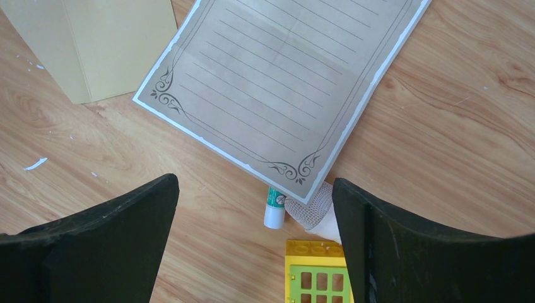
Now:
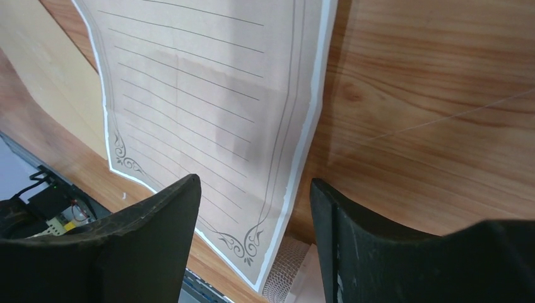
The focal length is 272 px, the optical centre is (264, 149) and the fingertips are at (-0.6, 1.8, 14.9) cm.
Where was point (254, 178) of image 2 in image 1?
[322, 119]
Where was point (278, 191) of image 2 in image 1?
[339, 128]
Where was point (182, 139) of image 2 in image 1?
[262, 87]
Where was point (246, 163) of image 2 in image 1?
[321, 108]
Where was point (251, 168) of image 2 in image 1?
[323, 111]
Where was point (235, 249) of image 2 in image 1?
[287, 173]
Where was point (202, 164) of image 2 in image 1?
[271, 107]
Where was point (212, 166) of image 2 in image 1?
[282, 110]
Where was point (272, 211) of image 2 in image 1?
[330, 142]
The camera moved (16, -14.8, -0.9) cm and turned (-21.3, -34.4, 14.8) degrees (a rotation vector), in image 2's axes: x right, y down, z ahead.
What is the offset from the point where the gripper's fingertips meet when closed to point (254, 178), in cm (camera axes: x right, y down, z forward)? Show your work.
In image 1: (322, 119)
Lens distortion: small
Corrected for the turn = (322, 119) rotated by (21.3, 34.4, -14.8) degrees = (547, -92)
Parallax in x = 547 - 254 = 293 px
Pixels from centre = 547 - 264 = 283 px
Depth = (focal length × move right - pixels from centre × move ahead) / parallax = (272 × 16 - 283 × (-0.9)) / 293 = (4352 - (-254.7)) / 293 = 4606.7 / 293 = 15.7 cm
Right of the camera = (x - centre x) × depth / focal length = (254 - 264) × 15.7 / 272 = -0.6 cm
Down from the camera = (y - centre y) × depth / focal length = (178 - 149) × 15.7 / 272 = 1.7 cm
From the fingertips = (right, down, depth) - fingertips = (-0.6, 1.7, 15.7) - (-0.6, 1.8, 14.9) = (0.0, -0.1, 0.8) cm
Would the fingertips close on that exact spot? maybe
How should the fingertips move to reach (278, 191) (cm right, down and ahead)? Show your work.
In image 1: (339, 128)
Lens distortion: small
Corrected for the turn = (339, 128) rotated by (21.3, 34.4, -14.8) degrees = (590, -94)
Parallax in x = 590 - 278 = 312 px
Pixels from centre = 590 - 264 = 326 px
Depth = (focal length × move right - pixels from centre × move ahead) / parallax = (272 × 16 - 326 × (-0.9)) / 312 = (4352 - (-293.4)) / 312 = 4645.4 / 312 = 14.9 cm
Right of the camera = (x - centre x) × depth / focal length = (278 - 264) × 14.9 / 272 = 0.8 cm
Down from the camera = (y - centre y) × depth / focal length = (191 - 149) × 14.9 / 272 = 2.3 cm
From the fingertips = (right, down, depth) - fingertips = (0.8, 2.3, 14.9) - (-0.6, 1.8, 14.9) = (1.4, 0.5, 0.0) cm
Would the fingertips close on that exact spot? yes
